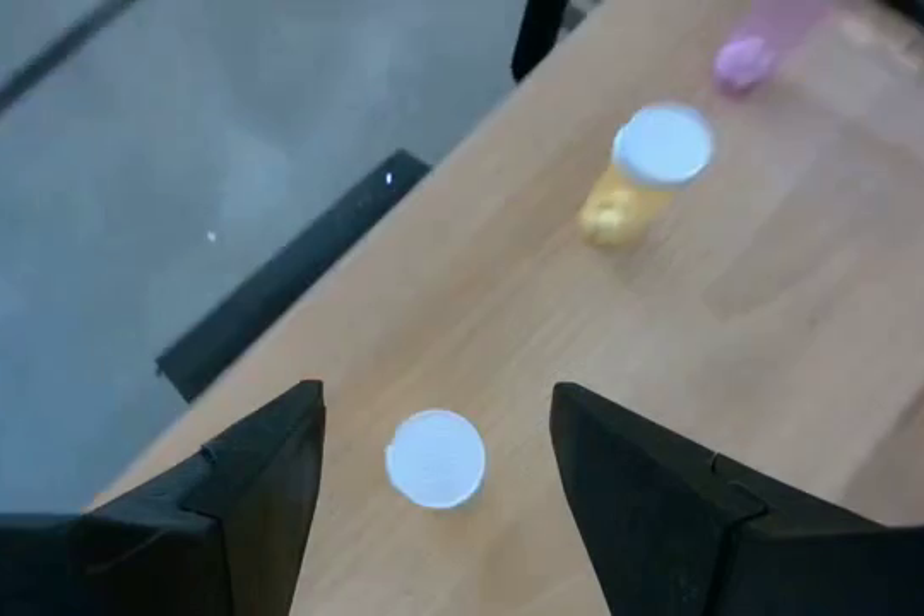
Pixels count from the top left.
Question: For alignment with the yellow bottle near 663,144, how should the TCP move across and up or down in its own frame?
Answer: Right: 71 mm; up: 46 mm.

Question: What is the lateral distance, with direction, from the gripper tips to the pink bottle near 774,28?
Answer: Right: 156 mm.

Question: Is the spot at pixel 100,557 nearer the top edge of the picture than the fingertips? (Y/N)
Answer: N.

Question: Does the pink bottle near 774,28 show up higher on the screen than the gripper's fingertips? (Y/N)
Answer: Y.

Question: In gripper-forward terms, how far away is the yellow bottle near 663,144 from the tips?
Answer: 80 mm.

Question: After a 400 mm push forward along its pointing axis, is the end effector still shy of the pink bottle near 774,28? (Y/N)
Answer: N.

